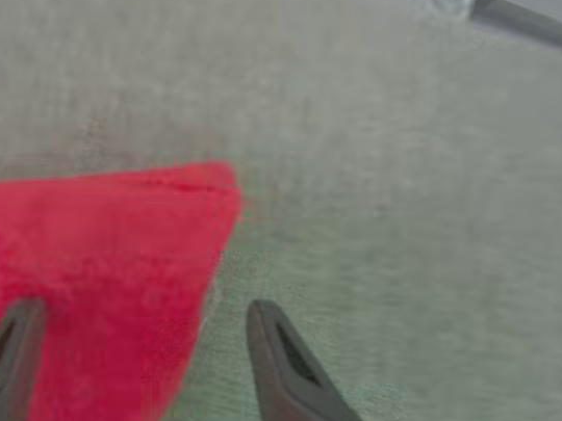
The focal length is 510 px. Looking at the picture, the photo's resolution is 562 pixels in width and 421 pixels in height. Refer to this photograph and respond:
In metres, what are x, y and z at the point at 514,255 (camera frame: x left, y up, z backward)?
(-0.067, -0.014, -0.175)

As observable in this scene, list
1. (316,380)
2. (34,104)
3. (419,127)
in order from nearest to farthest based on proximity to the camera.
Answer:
(316,380)
(34,104)
(419,127)

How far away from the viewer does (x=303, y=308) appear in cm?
14.4

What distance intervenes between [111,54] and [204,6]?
33 millimetres

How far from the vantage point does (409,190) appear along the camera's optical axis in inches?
6.50

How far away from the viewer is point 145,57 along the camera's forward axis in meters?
0.142

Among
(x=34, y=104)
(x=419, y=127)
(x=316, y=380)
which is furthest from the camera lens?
(x=419, y=127)

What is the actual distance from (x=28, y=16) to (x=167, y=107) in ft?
0.152

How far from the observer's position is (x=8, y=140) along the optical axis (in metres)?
0.122

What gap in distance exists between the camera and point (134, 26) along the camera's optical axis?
14.3cm

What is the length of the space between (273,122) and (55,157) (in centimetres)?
6.3

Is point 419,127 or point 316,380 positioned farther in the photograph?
point 419,127

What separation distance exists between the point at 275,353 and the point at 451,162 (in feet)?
0.336

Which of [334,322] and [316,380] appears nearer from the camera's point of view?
[316,380]

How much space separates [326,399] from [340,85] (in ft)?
0.342

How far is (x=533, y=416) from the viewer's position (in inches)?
6.52

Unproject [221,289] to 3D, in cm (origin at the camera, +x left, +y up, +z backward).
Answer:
(1.6, -2.1, -13.6)

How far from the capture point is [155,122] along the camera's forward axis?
13.9 cm

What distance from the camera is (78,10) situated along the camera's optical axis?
0.138 m

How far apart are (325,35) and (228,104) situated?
0.128ft

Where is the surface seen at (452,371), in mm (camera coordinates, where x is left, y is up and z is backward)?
(-46, -45, -158)

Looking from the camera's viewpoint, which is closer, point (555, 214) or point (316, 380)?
point (316, 380)

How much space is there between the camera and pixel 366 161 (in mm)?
162
